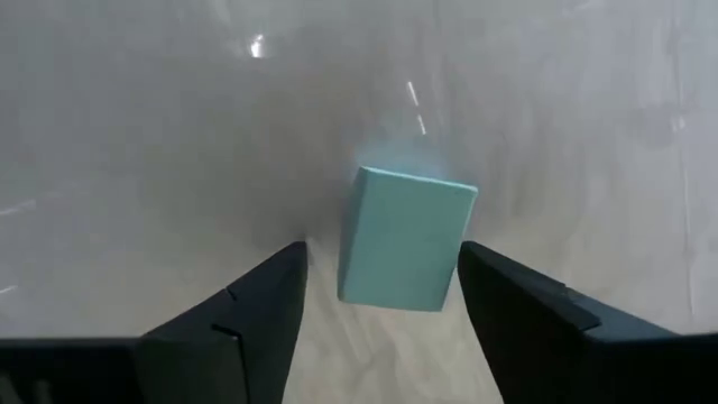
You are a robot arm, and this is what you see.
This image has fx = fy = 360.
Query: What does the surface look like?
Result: It is a plain, greyish, slightly shiny surface with faint creases and bright glints.
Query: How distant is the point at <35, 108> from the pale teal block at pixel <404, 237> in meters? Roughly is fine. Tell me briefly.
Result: roughly 0.11 m
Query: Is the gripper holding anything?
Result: No, its jaws look open on either side of a teal block.
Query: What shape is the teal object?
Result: A rectangular block
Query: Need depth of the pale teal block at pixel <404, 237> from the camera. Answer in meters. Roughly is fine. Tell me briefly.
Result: It's 0.10 m away.
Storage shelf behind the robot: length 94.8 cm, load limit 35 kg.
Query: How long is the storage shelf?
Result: The storage shelf is 94.8 cm long.
